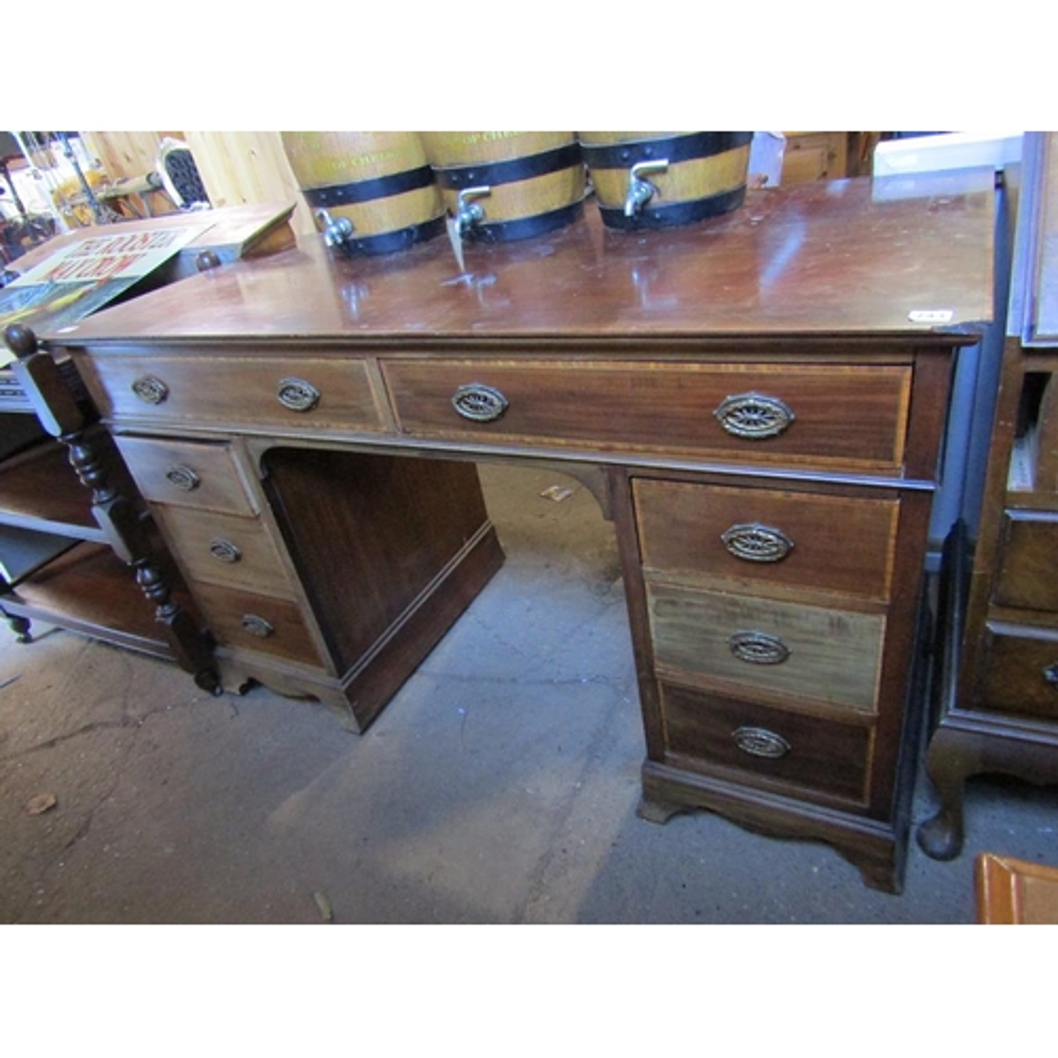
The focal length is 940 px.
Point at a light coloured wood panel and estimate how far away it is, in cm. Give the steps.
Location: (796, 627)
Opposite edges: (650, 618), (879, 667)
Size in pixels = √((879 - 650)² + (667 - 618)²) = 234 px
Actual size ≈ 30.9 cm
Depth = focal length × actual size / size in pixels = 940 × 30.9 / 234 = 124.1 cm
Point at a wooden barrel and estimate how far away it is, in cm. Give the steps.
Location: (665, 176)
Opposite edges: (591, 178), (748, 172)
Size in pixels = √((748 - 591)² + (178 - 172)²) = 157 px
Actual size ≈ 21.6 cm
Depth = focal length × actual size / size in pixels = 940 × 21.6 / 157 = 129.3 cm
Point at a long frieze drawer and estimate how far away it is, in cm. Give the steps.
Location: (663, 407)
Opposite edges: (392, 394), (904, 420)
Size in pixels = √((904 - 392)² + (420 - 394)²) = 513 px
Actual size ≈ 60.3 cm
Depth = focal length × actual size / size in pixels = 940 × 60.3 / 513 = 110.5 cm
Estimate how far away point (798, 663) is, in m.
1.251
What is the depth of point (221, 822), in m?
1.715
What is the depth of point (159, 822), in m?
1.743
